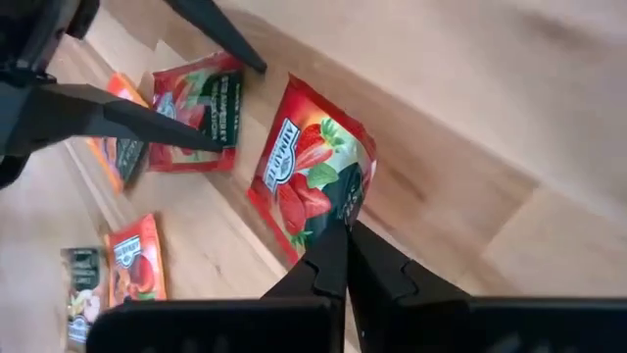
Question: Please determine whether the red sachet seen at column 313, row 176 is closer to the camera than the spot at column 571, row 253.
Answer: No.

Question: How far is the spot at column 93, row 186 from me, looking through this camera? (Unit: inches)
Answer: 9.7 in.

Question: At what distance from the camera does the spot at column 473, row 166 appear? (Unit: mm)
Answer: 106 mm.

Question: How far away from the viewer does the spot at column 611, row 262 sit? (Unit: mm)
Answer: 86 mm.

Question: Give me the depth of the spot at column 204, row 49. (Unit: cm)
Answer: 18.7 cm.

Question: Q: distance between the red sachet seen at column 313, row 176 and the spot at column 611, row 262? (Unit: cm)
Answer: 9.4 cm.

